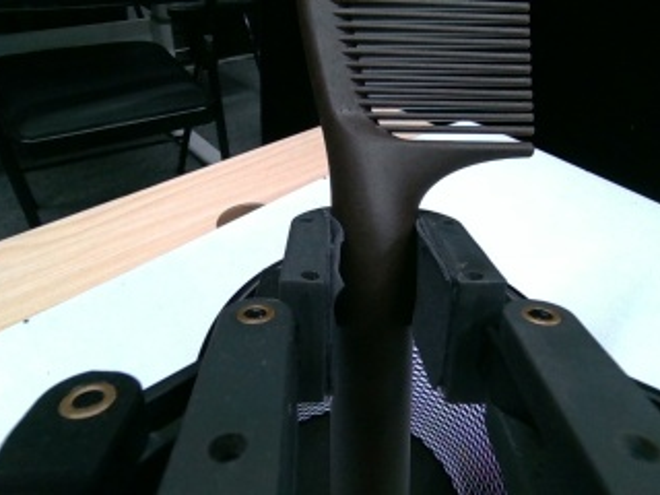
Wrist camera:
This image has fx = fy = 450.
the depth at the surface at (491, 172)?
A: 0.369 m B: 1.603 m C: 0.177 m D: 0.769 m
A
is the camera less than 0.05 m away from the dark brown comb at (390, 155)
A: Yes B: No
B
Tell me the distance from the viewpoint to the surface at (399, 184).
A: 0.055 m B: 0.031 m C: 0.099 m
C
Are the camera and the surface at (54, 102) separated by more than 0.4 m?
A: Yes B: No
A
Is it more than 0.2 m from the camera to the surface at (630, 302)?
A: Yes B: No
A
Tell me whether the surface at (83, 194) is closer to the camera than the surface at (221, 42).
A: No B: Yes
B
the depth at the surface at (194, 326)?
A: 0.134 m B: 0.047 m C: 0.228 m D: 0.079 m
C
